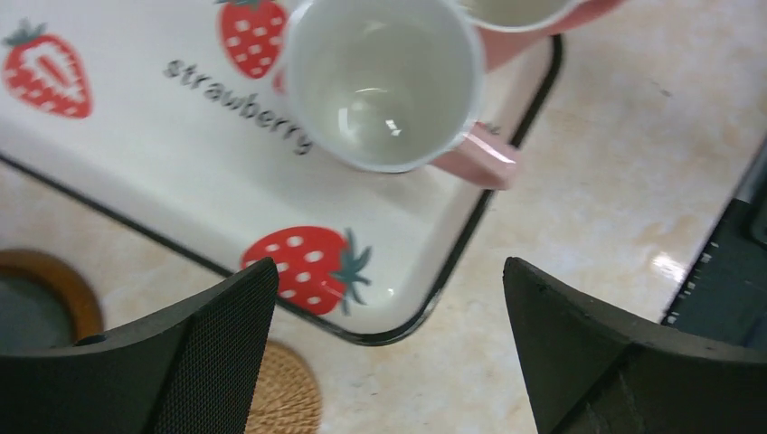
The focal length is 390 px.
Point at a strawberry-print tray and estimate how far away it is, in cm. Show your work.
Pixel: (147, 124)
Edge pixels: (170, 246), (281, 34)
Span in pixels = √((281 - 170)² + (246 - 34)²) = 239 px
True span ≈ 15.8 cm
Depth = focal length × true span / span in pixels = 390 × 15.8 / 239 = 25.8 cm
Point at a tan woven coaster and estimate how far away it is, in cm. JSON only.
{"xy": [286, 407], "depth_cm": 26.9}
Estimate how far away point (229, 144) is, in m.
0.263
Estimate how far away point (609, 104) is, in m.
0.286
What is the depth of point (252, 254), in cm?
26.4
